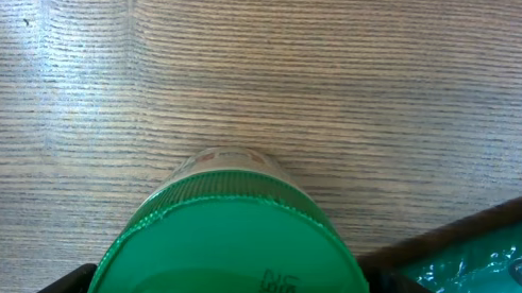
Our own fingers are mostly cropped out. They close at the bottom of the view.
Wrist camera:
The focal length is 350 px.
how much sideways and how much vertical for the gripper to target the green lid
left 1 mm; up 17 mm
